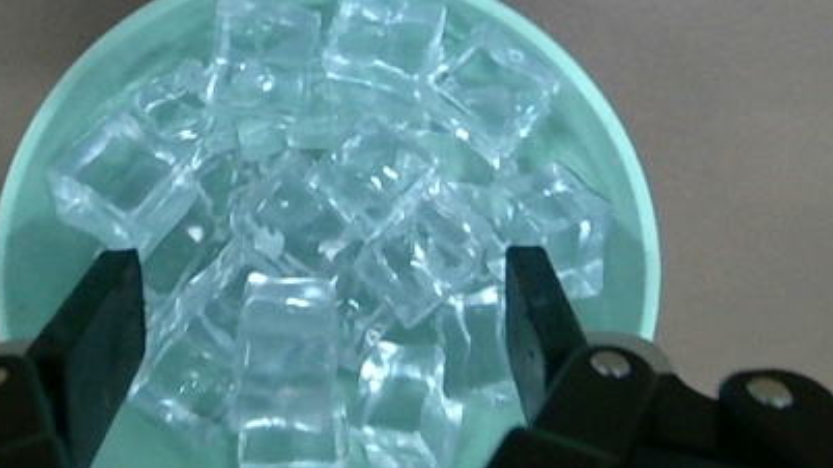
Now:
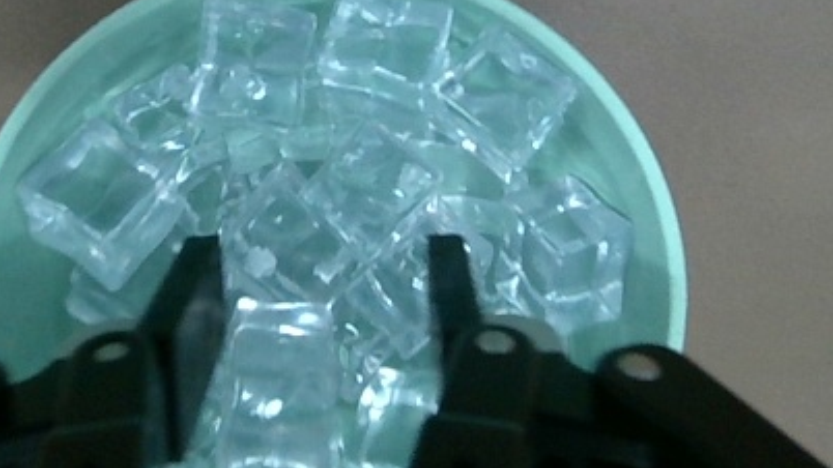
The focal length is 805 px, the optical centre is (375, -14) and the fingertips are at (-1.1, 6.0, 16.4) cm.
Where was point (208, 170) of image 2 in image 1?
[219, 158]
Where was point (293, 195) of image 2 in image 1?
[299, 180]
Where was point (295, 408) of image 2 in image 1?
[301, 371]
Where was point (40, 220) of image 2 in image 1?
[67, 202]
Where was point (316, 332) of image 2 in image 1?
[320, 304]
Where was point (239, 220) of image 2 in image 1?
[249, 204]
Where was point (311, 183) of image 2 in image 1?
[316, 169]
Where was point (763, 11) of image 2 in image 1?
[738, 10]
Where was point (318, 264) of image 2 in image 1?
[321, 243]
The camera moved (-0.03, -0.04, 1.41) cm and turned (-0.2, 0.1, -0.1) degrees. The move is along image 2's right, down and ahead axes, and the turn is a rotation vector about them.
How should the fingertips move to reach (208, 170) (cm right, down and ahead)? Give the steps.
In image 1: (219, 158)
Lens distortion: small
With the camera's turn undone = (219, 158) rotated by (0.2, -0.1, 0.1) degrees = (217, 155)
Shift in y = 155 - 170 = -15 px
Pixels from centre = 155 - (-14) = 169 px
Depth = (focal length · move down - pixels from centre · move ahead) / shift = (805 · (-0.04) - 169 · 1.41) / (-15) = (-32.2 - 238.29) / (-15) = -270.49 / (-15) = 18.0 cm
Right of the camera = (x - centre x) · depth / focal length = (208 - 375) · 18.0 / 805 = -3.7 cm
Down from the camera = (y - centre y) · depth / focal length = (170 - (-14)) · 18.0 / 805 = 4.1 cm
From the fingertips = (right, down, depth) - fingertips = (-3.7, 4.1, 18.0) - (-1.1, 6.0, 16.4) = (-2.6, -1.9, 1.6) cm
Between the fingers? no
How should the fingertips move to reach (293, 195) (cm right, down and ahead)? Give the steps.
In image 1: (299, 180)
Lens distortion: small
With the camera's turn undone = (299, 180) rotated by (0.2, -0.1, 0.1) degrees = (297, 177)
Shift in y = 177 - 195 = -18 px
Pixels from centre = 177 - (-14) = 191 px
Depth = (focal length · move down - pixels from centre · move ahead) / shift = (805 · (-0.04) - 191 · 1.41) / (-18) = (-32.2 - 269.31) / (-18) = -301.51 / (-18) = 16.8 cm
Right of the camera = (x - centre x) · depth / focal length = (293 - 375) · 16.8 / 805 = -1.7 cm
Down from the camera = (y - centre y) · depth / focal length = (195 - (-14)) · 16.8 / 805 = 4.4 cm
From the fingertips = (right, down, depth) - fingertips = (-1.7, 4.4, 16.8) - (-1.1, 6.0, 16.4) = (-0.6, -1.6, 0.4) cm
Between the fingers? maybe
